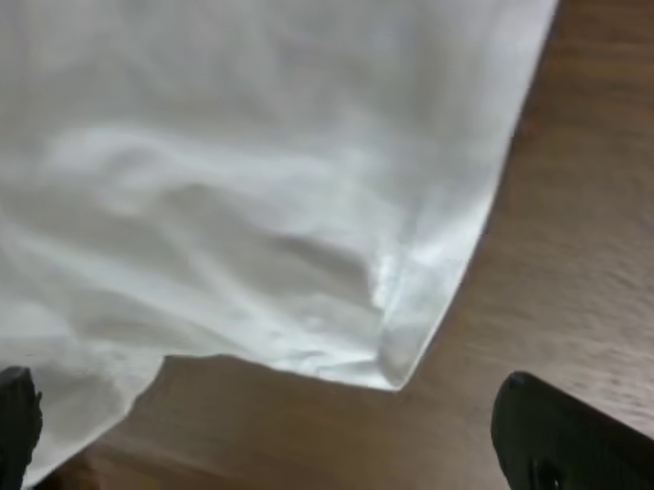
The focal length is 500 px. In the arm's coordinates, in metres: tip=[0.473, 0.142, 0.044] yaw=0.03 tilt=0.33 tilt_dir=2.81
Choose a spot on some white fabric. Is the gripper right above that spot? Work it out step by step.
White fabric: pixel (165, 140)
Where the gripper would land: (321, 282)
Error right in the image ≈ -0.048 m
Error up in the image ≈ 0.038 m
Image right, in the arm's axes = (cos(yaw), sin(yaw)) = (cos(0.03), sin(0.03)) = (1.000, 0.030)
Image up, in the arm's axes = (-sin(yaw), cos(yaw)) = (-0.030, 1.000)
Move = error right × image right + error up × image up = -0.048 × (1.000, 0.030) + 0.038 × (-0.030, 1.000) = (-0.049, 0.037) m
Goal = tip + move = (0.473, 0.142) + (-0.049, 0.037) = (0.424, 0.179) m
Length of the move = √((-0.049)² + 0.037²) = 0.061 m
Lined up (within 0.02 m)? 0.061 ≥ 0.02, so no
